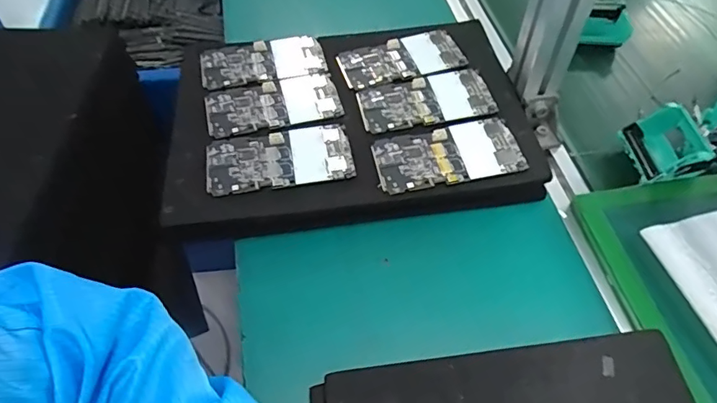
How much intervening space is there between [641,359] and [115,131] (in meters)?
0.68

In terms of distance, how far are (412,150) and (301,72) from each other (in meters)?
0.15

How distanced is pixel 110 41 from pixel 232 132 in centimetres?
33.8

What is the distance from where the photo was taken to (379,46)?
0.56 metres

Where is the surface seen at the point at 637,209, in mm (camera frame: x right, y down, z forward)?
(247, 7, 441)

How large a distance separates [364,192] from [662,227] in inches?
10.21

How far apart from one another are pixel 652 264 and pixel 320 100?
0.33 metres

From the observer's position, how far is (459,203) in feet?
1.48

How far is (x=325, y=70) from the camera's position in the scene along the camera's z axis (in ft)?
1.74

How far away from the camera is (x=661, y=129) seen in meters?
0.50

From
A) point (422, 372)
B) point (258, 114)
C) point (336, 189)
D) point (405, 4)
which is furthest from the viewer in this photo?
point (405, 4)

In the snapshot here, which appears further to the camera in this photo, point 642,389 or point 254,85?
point 254,85

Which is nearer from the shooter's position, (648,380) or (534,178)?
(648,380)

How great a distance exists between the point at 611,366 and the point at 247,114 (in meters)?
0.38

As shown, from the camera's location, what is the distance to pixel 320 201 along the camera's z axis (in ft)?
1.42

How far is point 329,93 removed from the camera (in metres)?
0.51

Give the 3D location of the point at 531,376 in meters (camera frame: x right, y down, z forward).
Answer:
(0.122, 0.122, 0.350)

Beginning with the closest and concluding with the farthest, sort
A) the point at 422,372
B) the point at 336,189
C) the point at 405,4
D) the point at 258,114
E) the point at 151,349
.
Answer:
the point at 151,349 < the point at 422,372 < the point at 336,189 < the point at 258,114 < the point at 405,4

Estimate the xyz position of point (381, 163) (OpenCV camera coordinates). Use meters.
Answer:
(0.021, -0.035, 0.459)

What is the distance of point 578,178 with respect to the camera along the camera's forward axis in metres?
0.51

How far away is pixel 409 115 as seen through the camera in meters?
0.49

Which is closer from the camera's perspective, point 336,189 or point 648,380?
point 648,380

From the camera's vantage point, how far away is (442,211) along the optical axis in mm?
453
